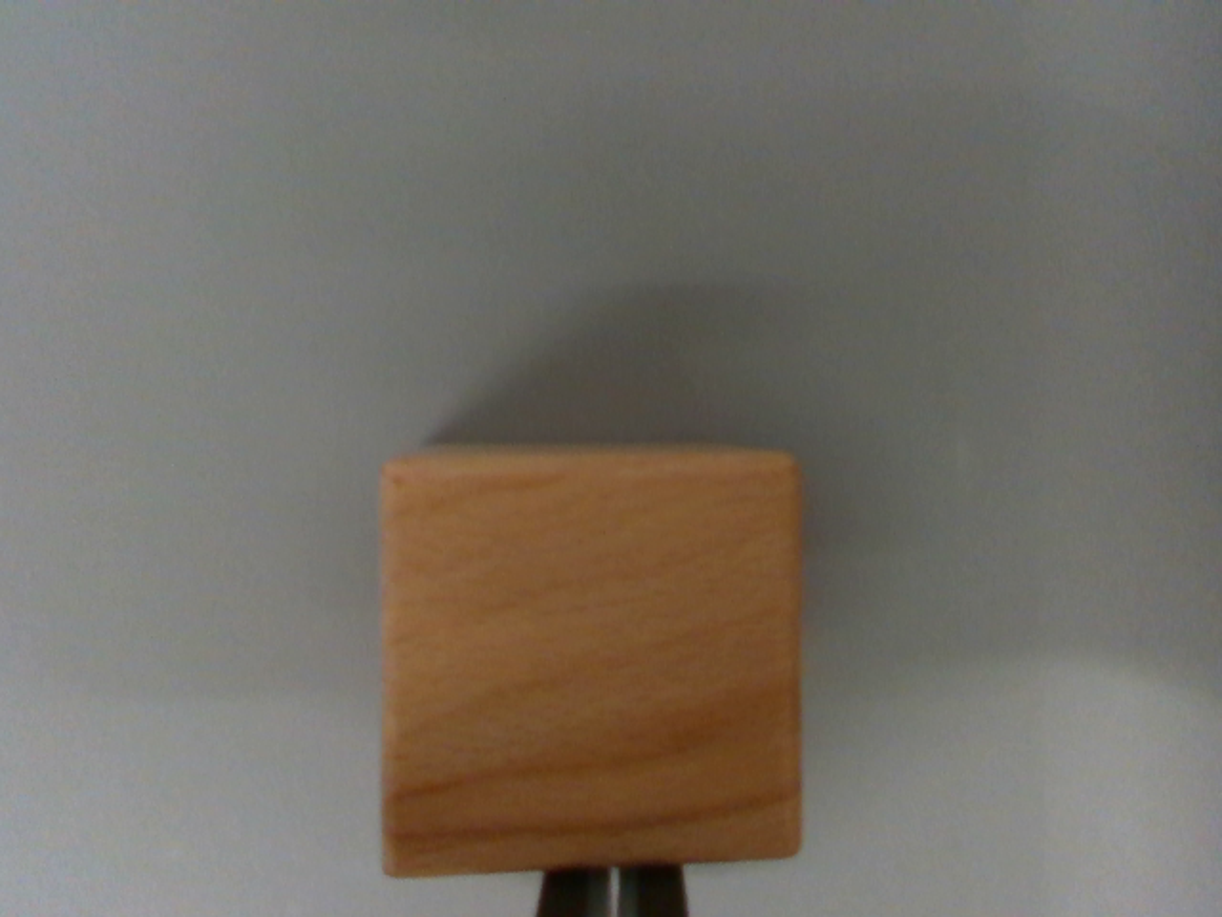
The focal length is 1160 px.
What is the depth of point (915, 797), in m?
0.169
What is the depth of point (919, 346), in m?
0.165
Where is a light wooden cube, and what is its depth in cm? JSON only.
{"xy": [590, 658], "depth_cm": 11.5}
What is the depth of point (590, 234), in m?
0.159
